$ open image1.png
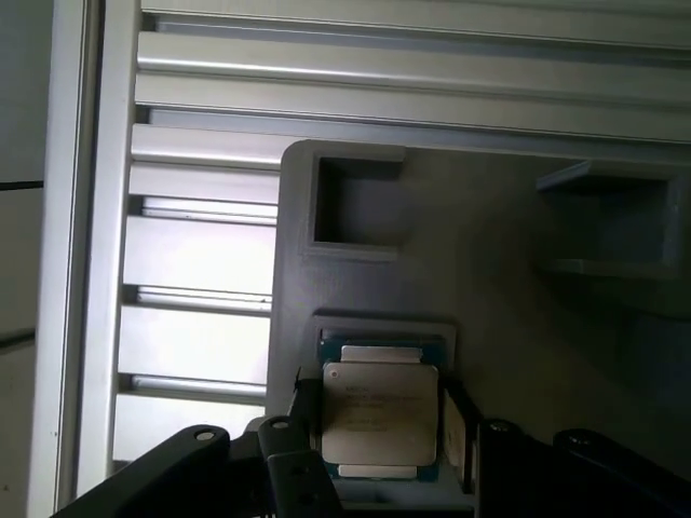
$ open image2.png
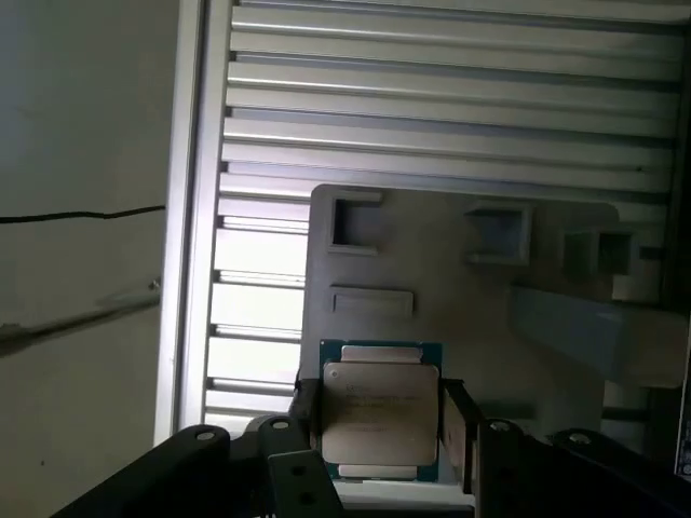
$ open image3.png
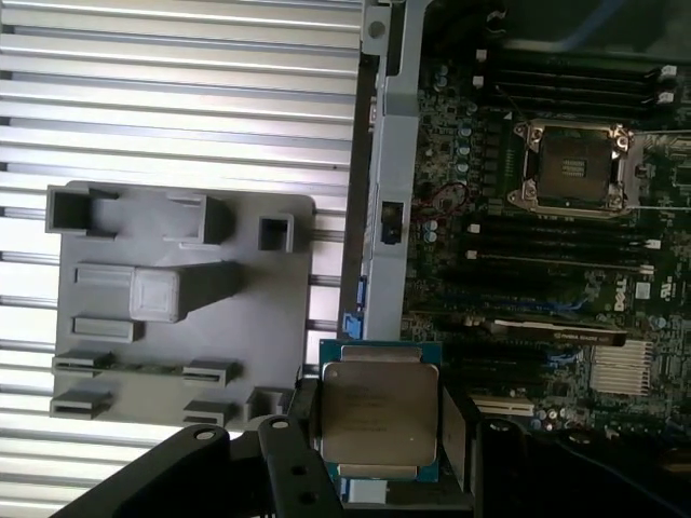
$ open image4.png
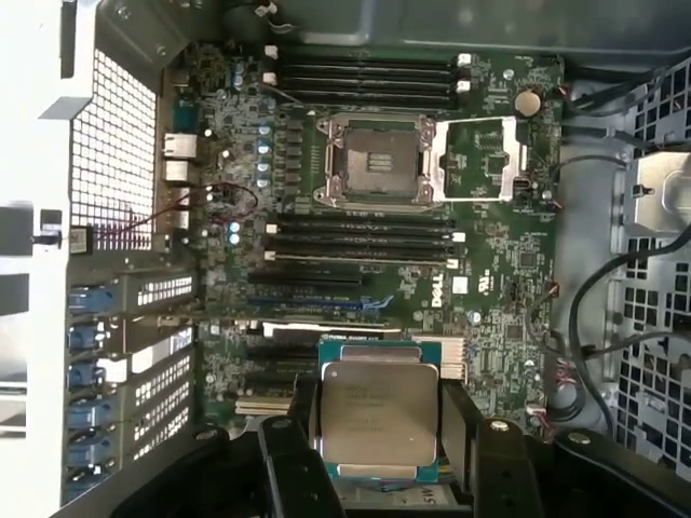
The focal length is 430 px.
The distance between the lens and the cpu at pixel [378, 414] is 16 centimeters.
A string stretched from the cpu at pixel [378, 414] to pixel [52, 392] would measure 15 centimeters.
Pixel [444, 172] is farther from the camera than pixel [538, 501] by 26 centimeters.
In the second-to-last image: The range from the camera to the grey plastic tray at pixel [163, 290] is 23 centimeters.
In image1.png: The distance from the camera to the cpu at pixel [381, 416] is 16 centimeters.
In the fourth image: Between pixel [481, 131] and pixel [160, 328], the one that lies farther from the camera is pixel [481, 131].
